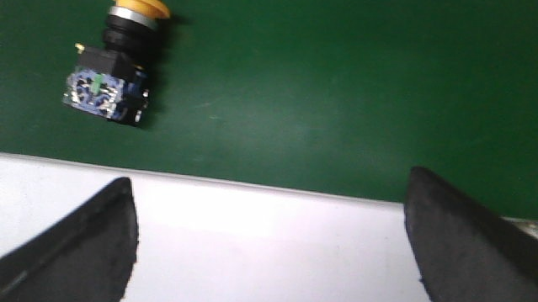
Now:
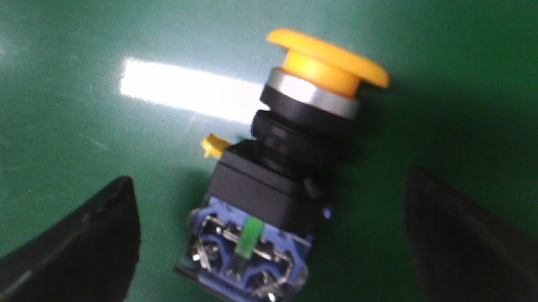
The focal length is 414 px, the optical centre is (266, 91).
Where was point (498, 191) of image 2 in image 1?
[355, 71]
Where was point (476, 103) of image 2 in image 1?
[339, 28]
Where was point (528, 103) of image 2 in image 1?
[366, 24]
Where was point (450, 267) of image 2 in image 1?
on the gripper
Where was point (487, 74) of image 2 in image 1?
[343, 12]
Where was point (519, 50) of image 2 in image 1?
out of view
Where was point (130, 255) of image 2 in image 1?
on the gripper
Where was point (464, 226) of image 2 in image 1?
on the gripper
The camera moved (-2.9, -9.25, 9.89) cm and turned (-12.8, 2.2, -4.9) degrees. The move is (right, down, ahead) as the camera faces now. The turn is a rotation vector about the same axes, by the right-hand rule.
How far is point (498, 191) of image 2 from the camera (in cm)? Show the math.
Same point in image 1: (355, 71)
Lens distortion: small
Corrected for the turn = (355, 71) rotated by (12.8, -2.2, 4.9) degrees = (347, -16)
Disparity in y = -16 − 191 = -207 px
Pixels from centre = -16 − 91 = -107 px
Depth = (focal length × move down − pixels from centre × move ahead) ÷ disparity = (414 × (-9.25) − (-107) × 9.89) ÷ (-207) = (-3829.5 − (-1058.23)) ÷ (-207) = -2771.27 ÷ (-207) = 13.4 cm
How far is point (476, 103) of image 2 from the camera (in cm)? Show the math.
Same point in image 1: (339, 28)
Lens distortion: small
Corrected for the turn = (339, 28) rotated by (12.8, -2.2, 4.9) degrees = (336, -64)
Disparity in y = -64 − 103 = -167 px
Pixels from centre = -64 − 91 = -155 px
Depth = (focal length × move down − pixels from centre × move ahead) ÷ disparity = (414 × (-9.25) − (-155) × 9.89) ÷ (-167) = (-3829.5 − (-1532.95)) ÷ (-167) = -2296.55 ÷ (-167) = 13.8 cm
